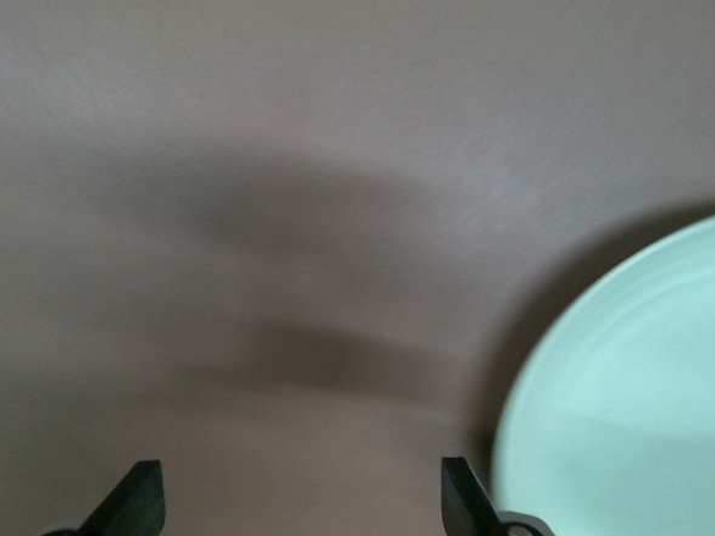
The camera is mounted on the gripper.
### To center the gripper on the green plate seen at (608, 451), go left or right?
right

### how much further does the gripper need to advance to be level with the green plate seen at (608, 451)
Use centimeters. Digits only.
5.1

